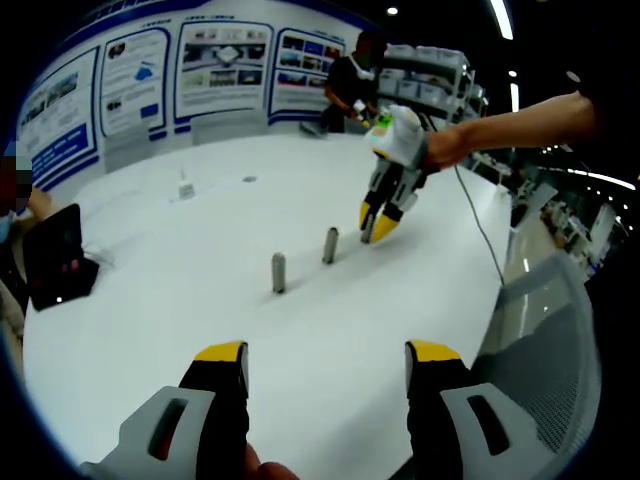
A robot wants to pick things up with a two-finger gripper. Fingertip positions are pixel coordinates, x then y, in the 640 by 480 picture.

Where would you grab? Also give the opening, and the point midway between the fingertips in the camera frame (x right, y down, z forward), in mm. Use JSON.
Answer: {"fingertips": [[263, 279], [293, 272]], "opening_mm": 37, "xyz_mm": [-52, 36, 243]}

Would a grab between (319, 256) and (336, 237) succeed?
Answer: Yes

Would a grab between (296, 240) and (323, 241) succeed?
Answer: No

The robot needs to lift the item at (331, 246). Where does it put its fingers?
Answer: [[312, 245], [348, 248]]

